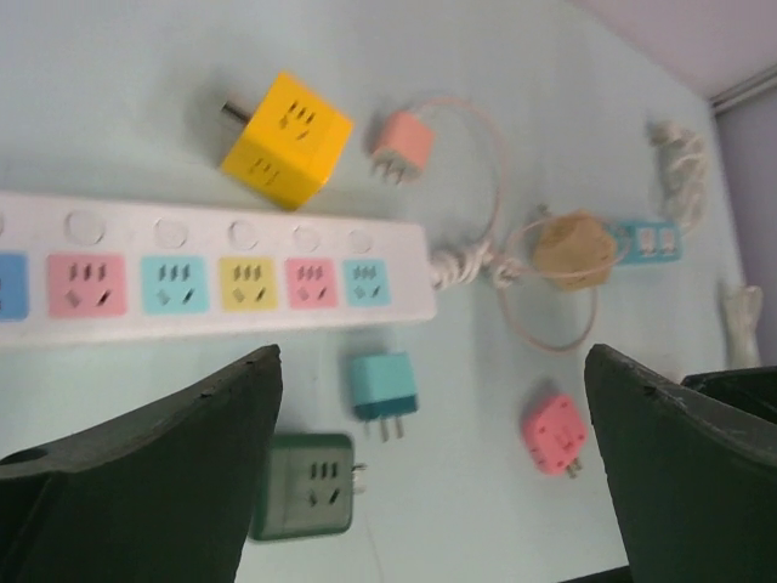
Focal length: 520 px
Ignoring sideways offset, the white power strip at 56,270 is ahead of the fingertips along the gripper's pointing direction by 0.10m.
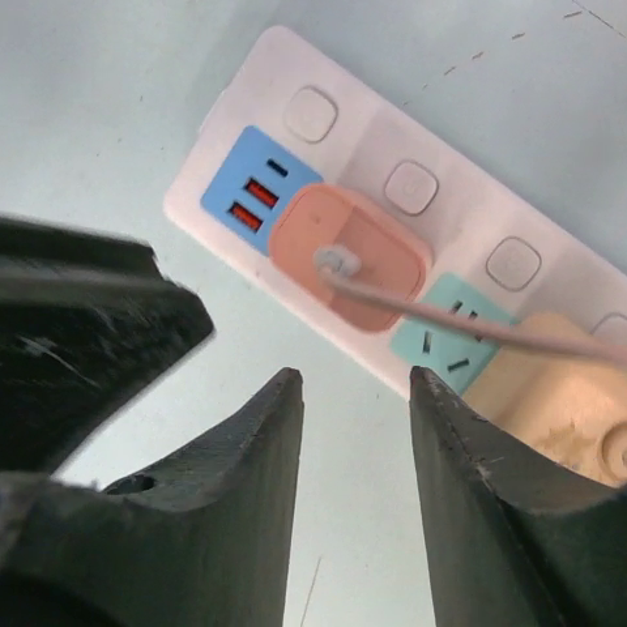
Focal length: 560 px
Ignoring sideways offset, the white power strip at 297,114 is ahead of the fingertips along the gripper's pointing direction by 0.09m.
